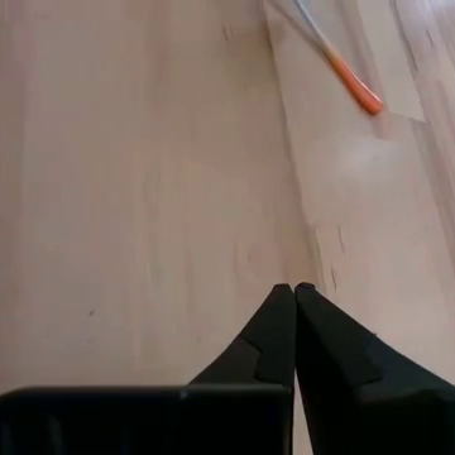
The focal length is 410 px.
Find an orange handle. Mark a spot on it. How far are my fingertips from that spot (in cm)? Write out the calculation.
Where the fingertips would meet: at (298, 300), depth ≈ 10.9 cm
Orange handle: at (369, 101), depth ≈ 26.9 cm
Ahead = object depth - fingertip depth = 26.9 - 10.9 = 16.0 cm
Right of the fingertips ≈ 6.2 cm
Down from the fingertips ≈ -10.3 cm
Total distance = √(ahead² + right² + down²) = √(16.0² + 6.2² + (-10.3)²) = 20.0 cm
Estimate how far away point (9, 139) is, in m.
0.15
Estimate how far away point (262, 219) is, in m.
0.19
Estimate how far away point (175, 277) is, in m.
0.16
